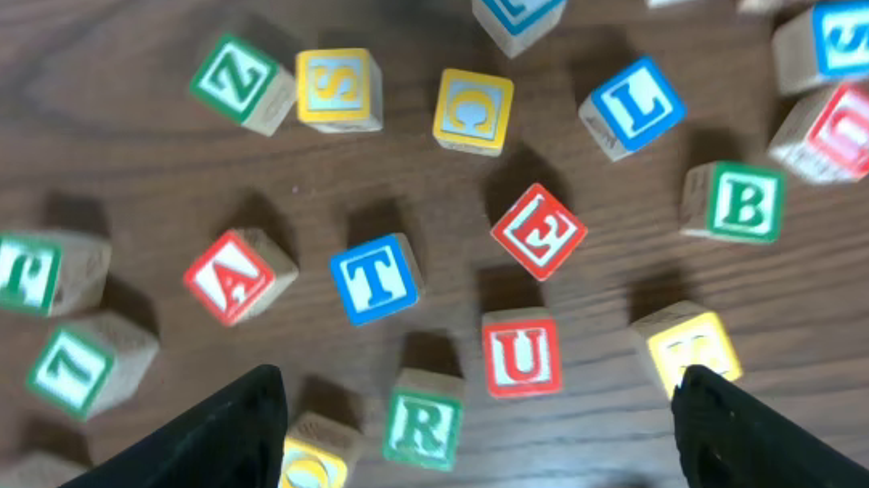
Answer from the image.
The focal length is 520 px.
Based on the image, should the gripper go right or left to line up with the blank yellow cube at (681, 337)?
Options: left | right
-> right
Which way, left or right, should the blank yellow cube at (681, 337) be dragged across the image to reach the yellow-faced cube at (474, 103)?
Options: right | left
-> left
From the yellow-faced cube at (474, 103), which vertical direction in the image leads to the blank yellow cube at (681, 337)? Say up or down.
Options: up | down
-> down
